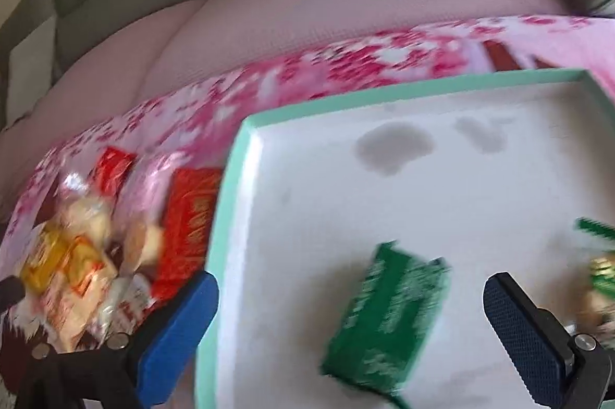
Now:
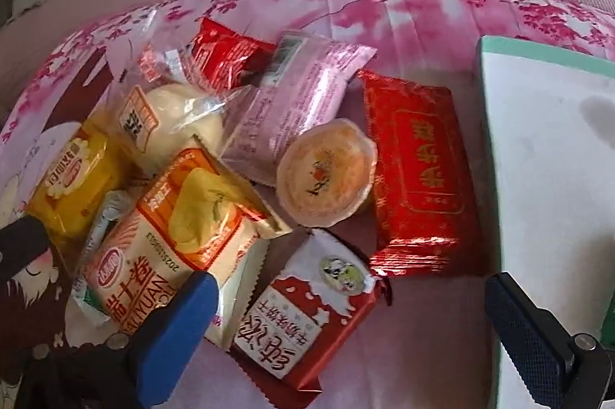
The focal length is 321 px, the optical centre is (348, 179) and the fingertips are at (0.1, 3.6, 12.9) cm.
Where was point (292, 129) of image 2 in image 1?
[131, 217]
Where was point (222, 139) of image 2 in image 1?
[109, 226]
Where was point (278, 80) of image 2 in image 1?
[127, 189]
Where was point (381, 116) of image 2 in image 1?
[175, 200]
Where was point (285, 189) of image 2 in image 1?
[125, 252]
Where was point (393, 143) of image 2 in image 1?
[177, 219]
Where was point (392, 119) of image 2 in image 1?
[181, 201]
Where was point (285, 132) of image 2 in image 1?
[129, 220]
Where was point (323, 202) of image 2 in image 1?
[133, 258]
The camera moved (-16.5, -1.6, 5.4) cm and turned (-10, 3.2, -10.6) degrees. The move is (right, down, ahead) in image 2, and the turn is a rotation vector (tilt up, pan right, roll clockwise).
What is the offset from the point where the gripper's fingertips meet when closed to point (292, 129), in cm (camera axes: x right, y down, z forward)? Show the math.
Match in image 1: (131, 217)
Lens distortion: too large to triangulate
Estimated depth ≈ 15.7 cm
Right of the camera = (x - centre x) · depth / focal length = (292 - 348) · 15.7 / 321 = -2.7 cm
Down from the camera = (y - centre y) · depth / focal length = (129 - 179) · 15.7 / 321 = -2.4 cm
From the fingertips = (right, down, depth) - fingertips = (-2.7, -2.4, 15.7) - (0.1, 3.6, 12.9) = (-2.8, -6.0, 2.8) cm
Between the fingers? no
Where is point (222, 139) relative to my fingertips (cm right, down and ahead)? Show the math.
Match in image 1: (109, 226)
Lens distortion: too large to triangulate
Estimated depth ≈ 16.4 cm
Right of the camera ≈ -6.8 cm
Down from the camera ≈ -2.2 cm
From the fingertips = (right, down, depth) - fingertips = (-6.8, -2.2, 16.4) - (0.1, 3.6, 12.9) = (-6.9, -5.8, 3.5) cm
Between the fingers? no
